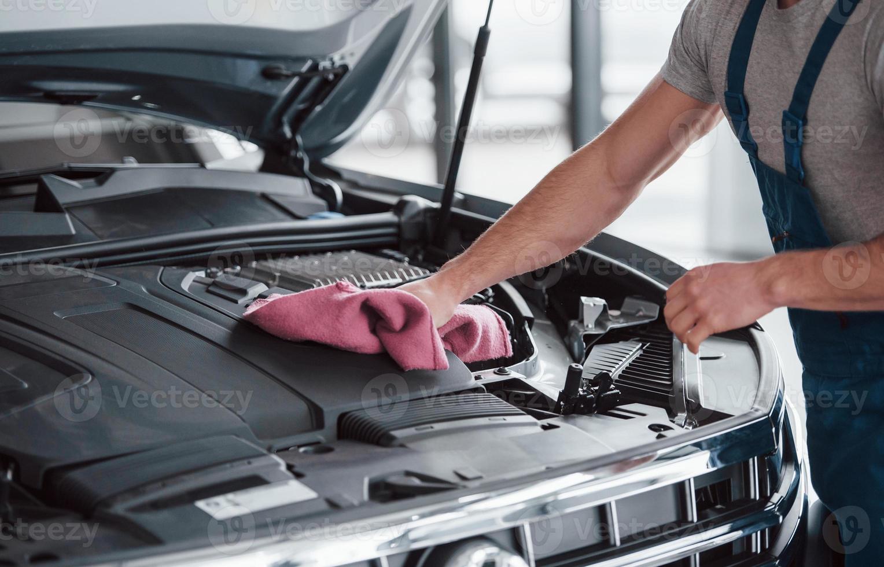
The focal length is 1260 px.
- Which is further into the scene, the white label sticker at pixel x=256, y=499 or the pink cleaning cloth at pixel x=382, y=324?
- The pink cleaning cloth
- Whats the length of the white label sticker at pixel x=256, y=499
Report lengths in feet.
- About 0.4 feet
